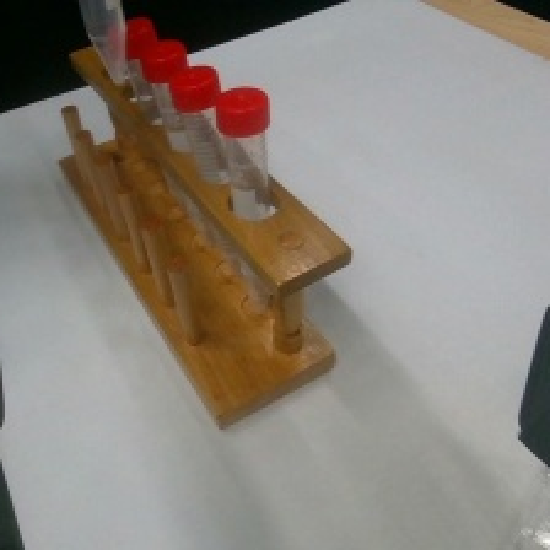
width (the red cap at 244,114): 1.9 cm
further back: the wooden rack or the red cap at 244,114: the wooden rack
